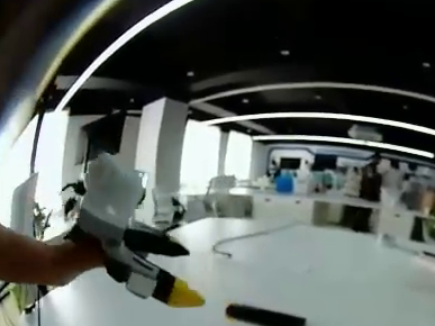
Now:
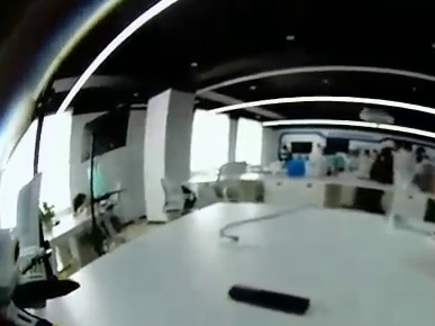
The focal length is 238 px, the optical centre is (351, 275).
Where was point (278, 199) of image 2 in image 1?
[266, 215]
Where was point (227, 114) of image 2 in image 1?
[218, 126]
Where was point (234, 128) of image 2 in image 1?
[224, 141]
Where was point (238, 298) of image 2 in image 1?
[235, 316]
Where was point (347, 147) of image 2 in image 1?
[335, 164]
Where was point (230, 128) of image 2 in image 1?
[221, 141]
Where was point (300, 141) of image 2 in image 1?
[289, 156]
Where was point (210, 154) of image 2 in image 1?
[200, 167]
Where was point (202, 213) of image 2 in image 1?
[193, 226]
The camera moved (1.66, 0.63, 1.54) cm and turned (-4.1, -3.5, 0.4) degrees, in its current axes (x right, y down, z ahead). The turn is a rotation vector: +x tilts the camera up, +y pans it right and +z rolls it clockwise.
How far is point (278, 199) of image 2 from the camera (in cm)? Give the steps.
In image 1: (266, 215)
Lens distortion: too large to triangulate
Depth by eye ~ 278.3 cm
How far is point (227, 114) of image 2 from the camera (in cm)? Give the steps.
In image 1: (218, 126)
Lens distortion: too large to triangulate
Depth by eye ~ 436.6 cm
